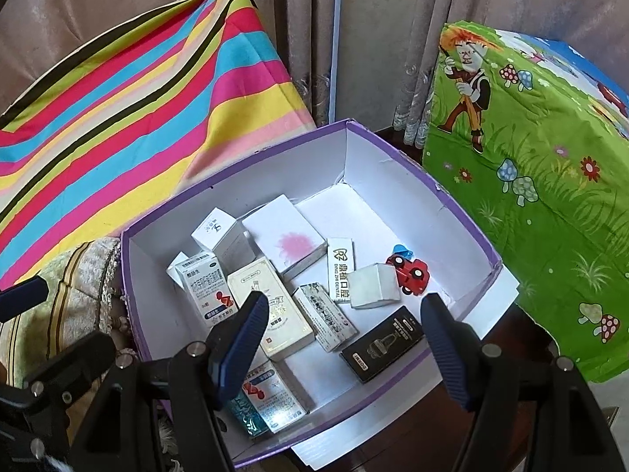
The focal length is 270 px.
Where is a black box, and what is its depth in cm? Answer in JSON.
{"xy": [391, 338], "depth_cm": 25.1}
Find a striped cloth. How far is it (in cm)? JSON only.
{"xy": [187, 86], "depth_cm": 34.0}
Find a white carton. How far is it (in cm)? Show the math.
Location: (286, 238)
Opposite edges: (262, 253), (305, 219)
Span in pixels = √((305 - 262)² + (253 - 219)²) = 55 px
Physical span ≈ 6.5 cm
Distance = focal length × physical span / span in pixels = 270 × 6.5 / 55 = 31.9 cm
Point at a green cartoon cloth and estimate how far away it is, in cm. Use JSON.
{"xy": [558, 166], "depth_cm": 33.0}
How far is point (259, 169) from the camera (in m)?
0.291
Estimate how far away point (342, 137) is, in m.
0.328
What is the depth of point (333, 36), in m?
0.615
